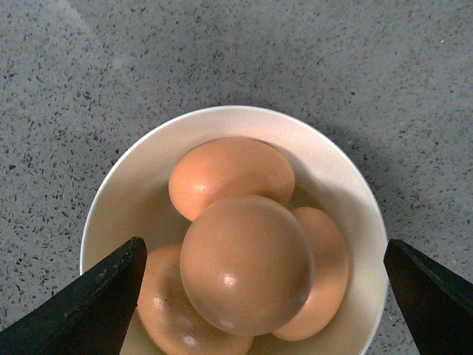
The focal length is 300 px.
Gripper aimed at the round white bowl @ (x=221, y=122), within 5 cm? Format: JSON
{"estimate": true}
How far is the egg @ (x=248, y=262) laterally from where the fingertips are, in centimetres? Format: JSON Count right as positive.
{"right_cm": -0.5}
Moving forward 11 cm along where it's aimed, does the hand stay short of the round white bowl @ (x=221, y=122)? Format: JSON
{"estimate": false}
